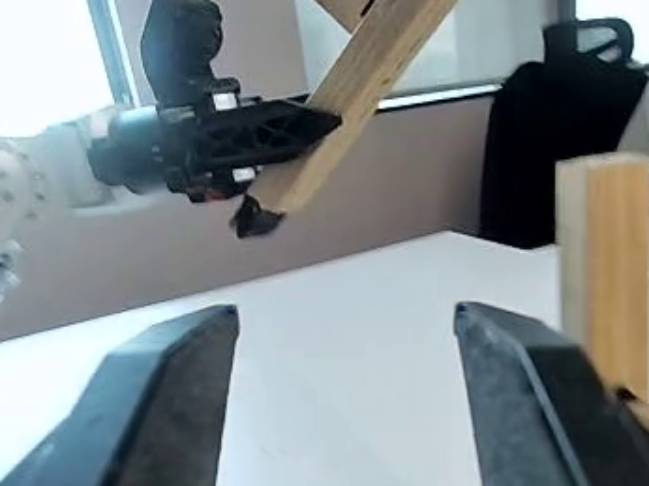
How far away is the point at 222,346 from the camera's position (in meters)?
0.096

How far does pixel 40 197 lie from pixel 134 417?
0.304m

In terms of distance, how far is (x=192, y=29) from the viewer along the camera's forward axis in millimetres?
309

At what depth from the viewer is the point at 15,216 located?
0.333 m

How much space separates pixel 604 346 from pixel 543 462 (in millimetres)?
179

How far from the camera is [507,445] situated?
2.87 inches

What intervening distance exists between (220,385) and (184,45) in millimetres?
253

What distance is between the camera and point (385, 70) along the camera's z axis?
27.1 centimetres

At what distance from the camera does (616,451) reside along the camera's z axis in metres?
0.058

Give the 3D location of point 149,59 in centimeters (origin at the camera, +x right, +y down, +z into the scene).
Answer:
(-8.9, -9.3, 30.9)

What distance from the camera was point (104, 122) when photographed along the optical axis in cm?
32.9

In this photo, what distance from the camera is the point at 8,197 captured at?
0.327m

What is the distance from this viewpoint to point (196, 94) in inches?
12.17

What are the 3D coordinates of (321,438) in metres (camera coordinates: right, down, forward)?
(-0.002, 0.164, 0.468)

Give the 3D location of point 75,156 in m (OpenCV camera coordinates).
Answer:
(-0.135, -0.046, 0.330)
